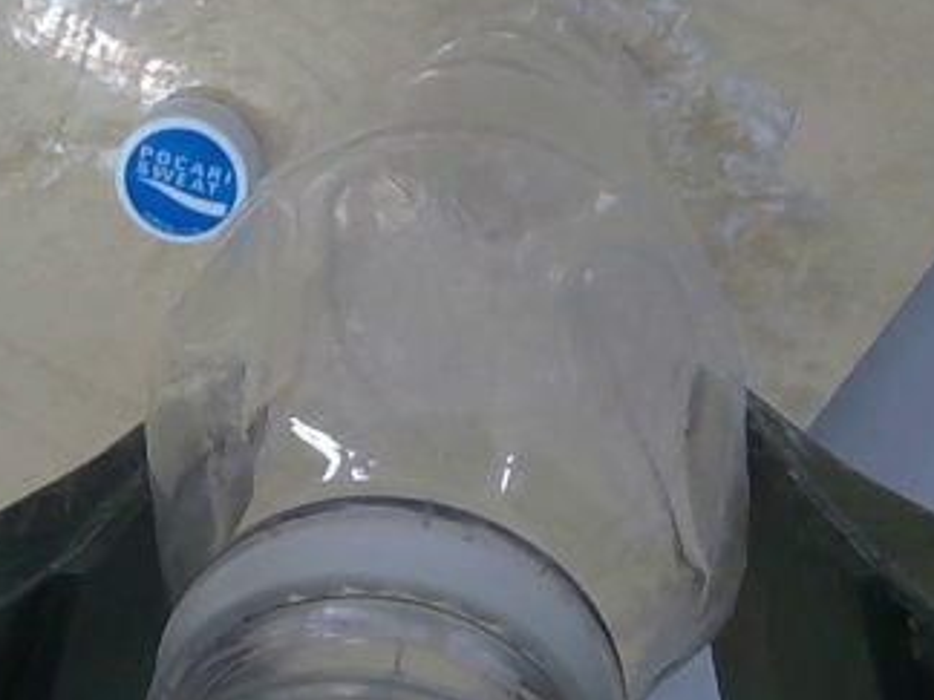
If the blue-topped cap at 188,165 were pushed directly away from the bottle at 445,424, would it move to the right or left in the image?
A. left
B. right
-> A. left
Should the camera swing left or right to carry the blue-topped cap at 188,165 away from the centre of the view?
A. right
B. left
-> A. right
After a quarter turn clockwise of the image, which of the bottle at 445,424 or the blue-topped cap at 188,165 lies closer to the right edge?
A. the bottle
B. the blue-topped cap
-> B. the blue-topped cap
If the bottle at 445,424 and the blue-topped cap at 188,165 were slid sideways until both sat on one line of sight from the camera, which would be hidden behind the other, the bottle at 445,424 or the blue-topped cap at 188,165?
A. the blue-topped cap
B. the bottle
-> A. the blue-topped cap
